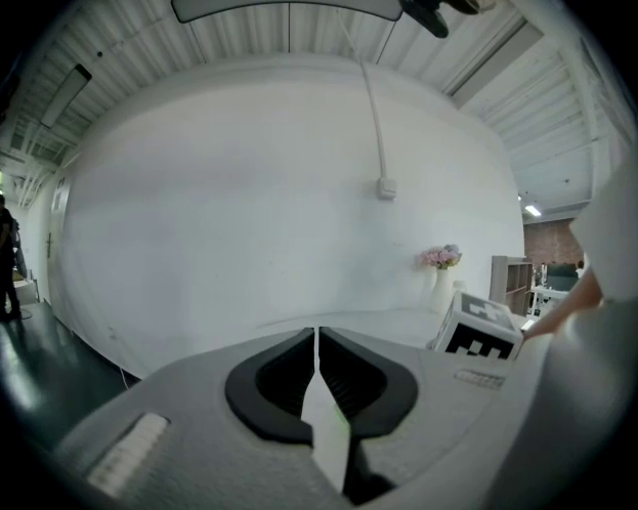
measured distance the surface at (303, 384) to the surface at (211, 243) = 71.5 centimeters
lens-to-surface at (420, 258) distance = 72.0 centimeters
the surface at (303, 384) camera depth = 8.8 centimeters
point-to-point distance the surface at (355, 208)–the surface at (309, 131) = 46.9 centimeters
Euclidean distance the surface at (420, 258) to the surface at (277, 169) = 83.5 centimeters
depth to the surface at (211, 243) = 60.9 centimeters
